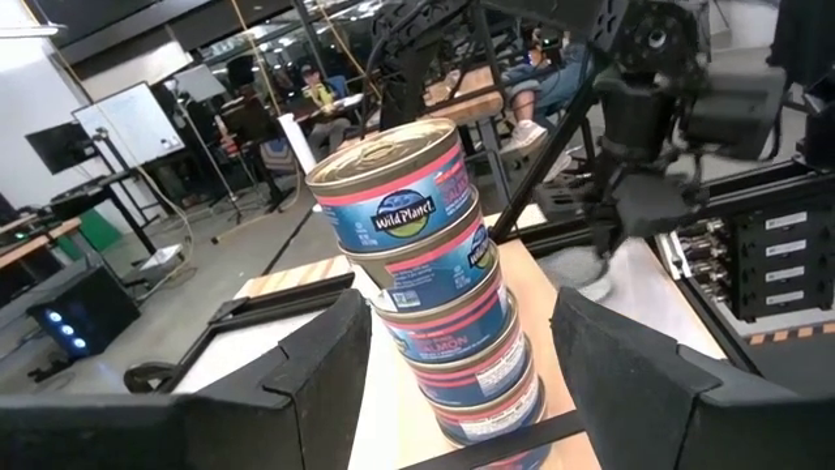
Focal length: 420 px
* **TCP correction for the tin located at (389,184):** Left: 2 cm, up: 2 cm.
* **the tin located at (389,184) along-axis offset from the jaw tips:** 5 cm.
